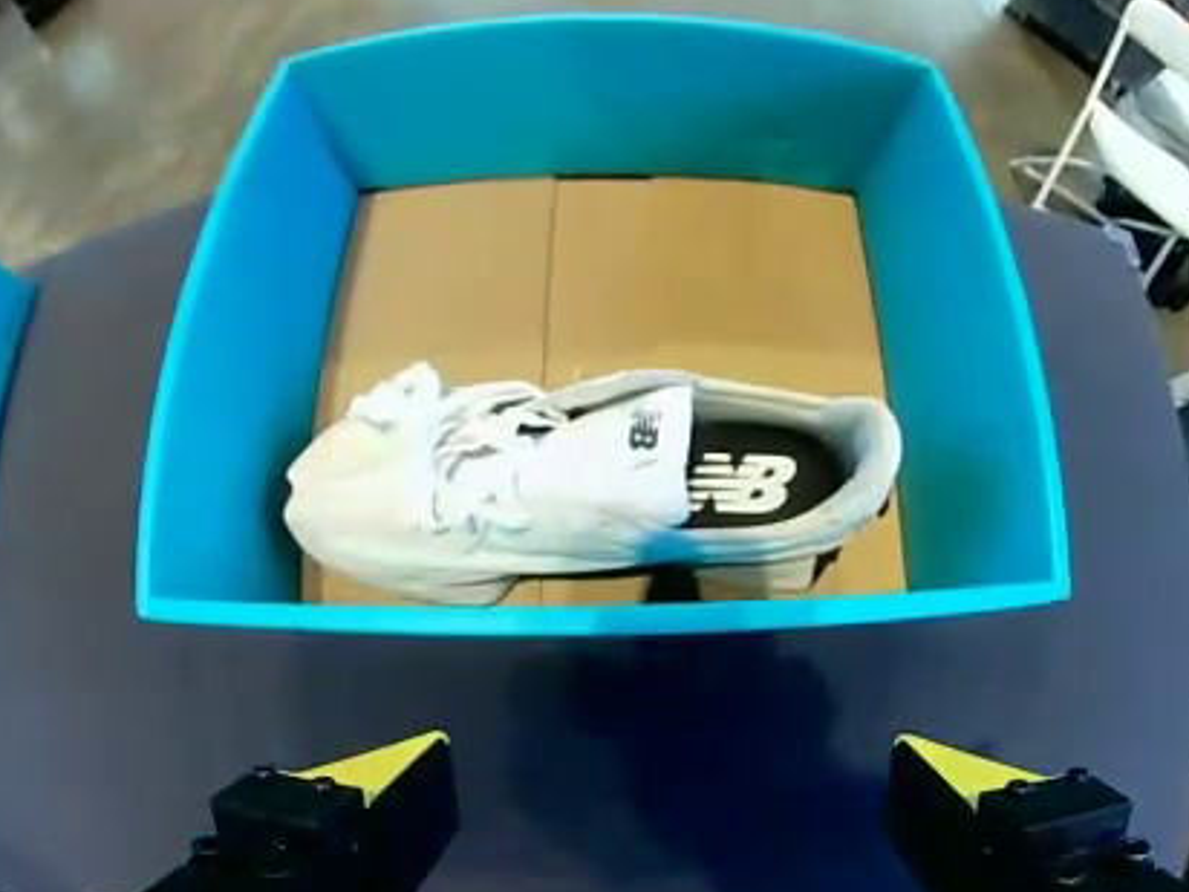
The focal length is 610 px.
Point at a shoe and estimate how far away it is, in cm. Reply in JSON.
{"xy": [445, 495], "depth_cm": 23.5}
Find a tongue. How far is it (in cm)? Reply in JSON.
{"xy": [613, 457], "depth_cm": 21.7}
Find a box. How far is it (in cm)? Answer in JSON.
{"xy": [535, 96], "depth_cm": 28.1}
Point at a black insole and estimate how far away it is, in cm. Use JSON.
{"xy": [754, 477], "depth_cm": 28.8}
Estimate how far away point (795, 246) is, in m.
0.37
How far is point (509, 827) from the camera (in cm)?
30.0
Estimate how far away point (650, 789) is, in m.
0.31
